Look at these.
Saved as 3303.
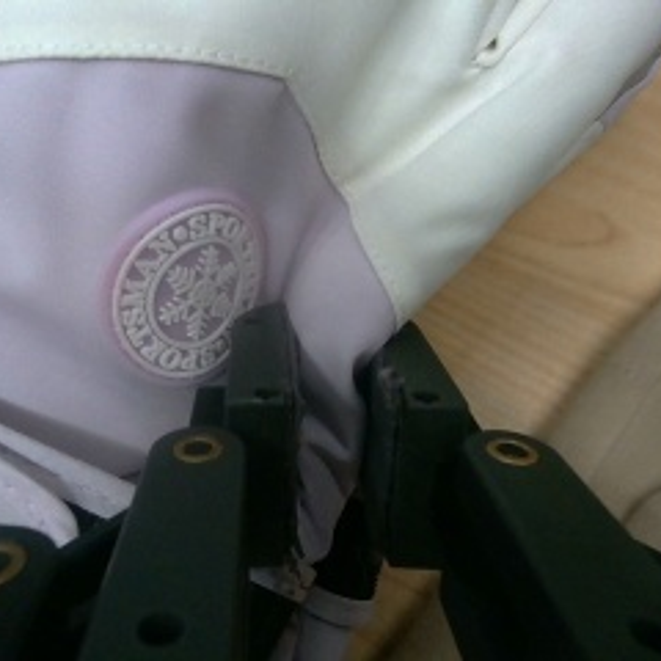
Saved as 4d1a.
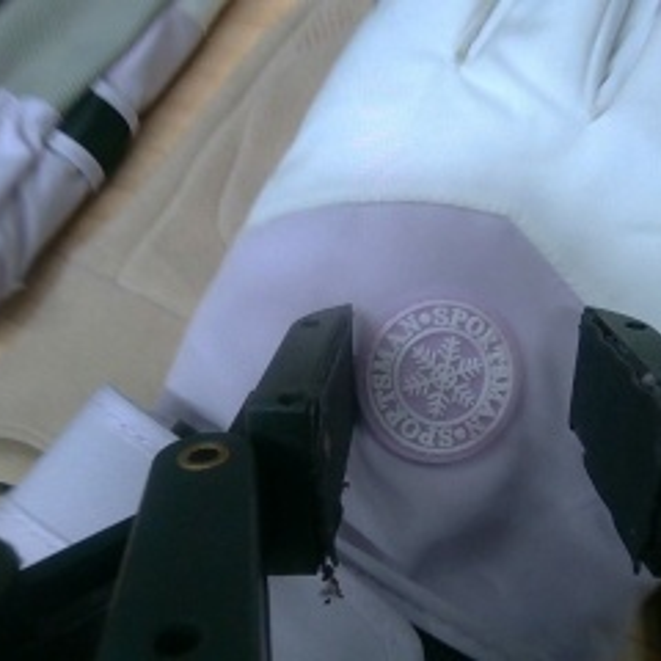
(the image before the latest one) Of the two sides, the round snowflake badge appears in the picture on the left.
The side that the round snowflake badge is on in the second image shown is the right.
